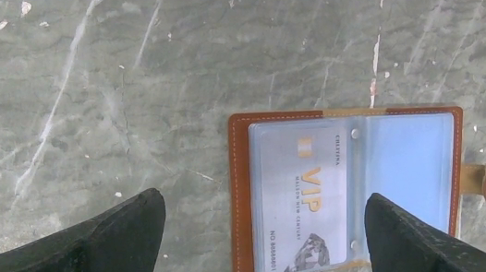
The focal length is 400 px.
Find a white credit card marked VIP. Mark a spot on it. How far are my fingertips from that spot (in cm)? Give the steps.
Where the fingertips would meet: pixel (263, 197), depth ≈ 14.9 cm
White credit card marked VIP: pixel (304, 153), depth ≈ 23.1 cm
Ahead = object depth − fingertip depth = 23.1 − 14.9 = 8.2 cm
Right of the fingertips ≈ 2.0 cm
Down from the fingertips ≈ -1.6 cm
Total distance = √(ahead² + right² + down²) = √(8.2² + 2.0² + (-1.6)²) = 8.6 cm
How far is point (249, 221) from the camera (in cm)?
23.4
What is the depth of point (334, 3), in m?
0.236
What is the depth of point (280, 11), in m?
0.227
